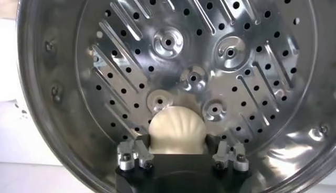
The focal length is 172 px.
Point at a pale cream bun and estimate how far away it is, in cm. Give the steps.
Location: (176, 130)
Endpoints: (148, 129), (205, 129)
Apparent span = 205 - 148 = 57 px
True span: about 7.6 cm
Distance from the camera = focal length * true span / apparent span = 172 * 7.6 / 57 = 22.9 cm
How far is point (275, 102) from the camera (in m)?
0.22
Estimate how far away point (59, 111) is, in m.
0.17
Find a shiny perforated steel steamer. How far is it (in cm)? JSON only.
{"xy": [252, 83], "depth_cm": 20.9}
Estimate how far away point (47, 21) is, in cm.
14.2
